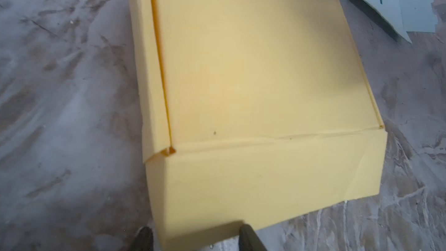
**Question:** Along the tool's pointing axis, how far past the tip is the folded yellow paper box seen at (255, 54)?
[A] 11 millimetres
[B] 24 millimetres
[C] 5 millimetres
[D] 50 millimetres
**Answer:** D

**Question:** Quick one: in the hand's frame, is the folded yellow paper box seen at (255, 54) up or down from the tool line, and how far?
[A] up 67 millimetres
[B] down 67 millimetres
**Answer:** A

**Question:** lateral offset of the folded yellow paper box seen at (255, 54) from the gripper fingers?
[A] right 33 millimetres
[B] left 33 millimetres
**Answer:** A

